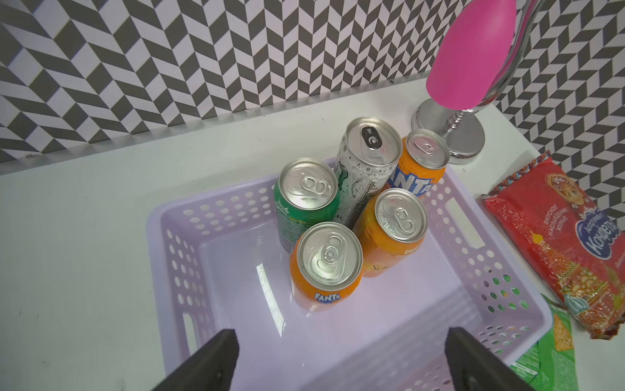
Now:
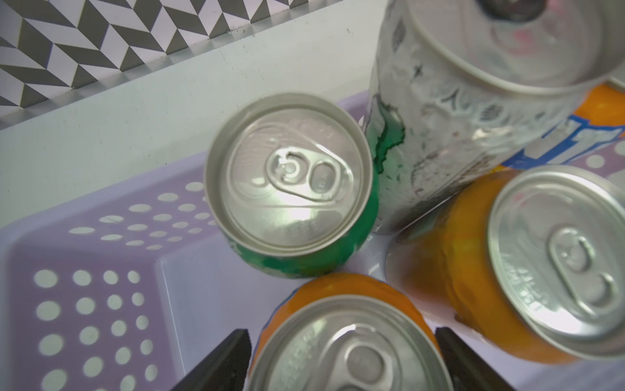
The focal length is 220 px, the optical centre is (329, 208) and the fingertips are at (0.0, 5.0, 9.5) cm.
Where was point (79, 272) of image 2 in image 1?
[177, 236]
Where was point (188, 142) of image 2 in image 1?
[219, 176]
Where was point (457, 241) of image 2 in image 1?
[368, 215]
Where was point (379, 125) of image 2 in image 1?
[340, 171]
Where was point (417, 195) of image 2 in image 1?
[354, 198]
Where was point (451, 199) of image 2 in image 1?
[366, 201]
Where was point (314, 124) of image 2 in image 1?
[316, 169]
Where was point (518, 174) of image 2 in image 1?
[383, 191]
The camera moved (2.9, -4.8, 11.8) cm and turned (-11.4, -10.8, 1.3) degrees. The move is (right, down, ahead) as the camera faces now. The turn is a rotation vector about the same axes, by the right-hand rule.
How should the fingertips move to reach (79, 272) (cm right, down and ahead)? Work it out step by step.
Same point in image 1: (177, 236)
Lens distortion: small
Without the rotation = (177, 236) rotated by (11.4, 10.8, -1.3) degrees = (233, 194)
Disparity in x = 233 − 79 = 154 px
Pixels from centre = 233 − 329 = -96 px
Depth = (focal length × move right − pixels from centre × move ahead) / disparity = (220 × 2.9 − (-96) × 11.8) / 154 = (638 − (-1132.8)) / 154 = 1770.8 / 154 = 11.5 cm
Right of the camera ≈ -13.2 cm
Down from the camera ≈ 3.1 cm
From the fingertips = (right, down, depth) − fingertips = (-13.2, 3.1, 11.5) − (0.0, 5.0, 9.5) = (-13.2, -1.9, 2.0) cm
Is that point where the fingertips would close? no
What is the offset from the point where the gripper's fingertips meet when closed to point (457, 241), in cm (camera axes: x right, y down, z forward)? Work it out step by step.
Same point in image 1: (368, 215)
Lens distortion: small
Without the rotation = (368, 215) rotated by (11.4, 10.8, -1.3) degrees = (413, 168)
Disparity in y = 168 − 241 = -73 px
Pixels from centre = 168 − 208 = -40 px
Depth = (focal length × move down − pixels from centre × move ahead) / disparity = (220 × (-4.8) − (-40) × 11.8) / (-73) = (-1056 − (-472)) / (-73) = -584 / (-73) = 8.0 cm
Right of the camera = (x − centre x) × depth / focal length = (457 − 329) × 8.0 / 220 = 4.7 cm
Down from the camera = (y − centre y) × depth / focal length = (241 − 208) × 8.0 / 220 = 1.2 cm
From the fingertips = (right, down, depth) − fingertips = (4.7, 1.2, 8.0) − (0.0, 5.0, 9.5) = (4.7, -3.8, -1.5) cm
Is that point where the fingertips would close? no
